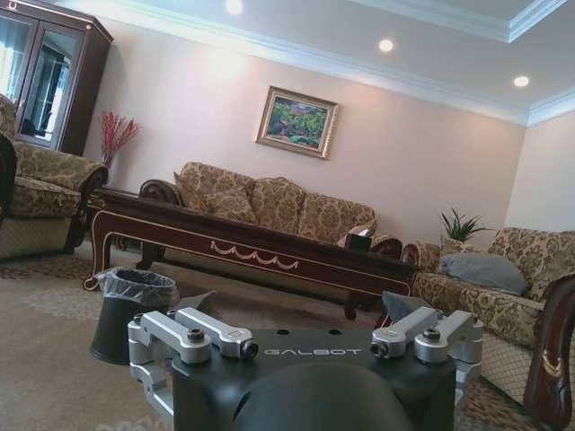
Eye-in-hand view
- measured distance the surface at [136, 400] to the surface at [478, 259] (metres): 2.18
- measured distance the surface at [526, 179] to the surface at [357, 132] (metres): 1.92
- measured distance the surface at [495, 173] to the surface at [315, 83] (metres): 2.28
- the surface at [315, 83] distance to camera (metres): 3.89
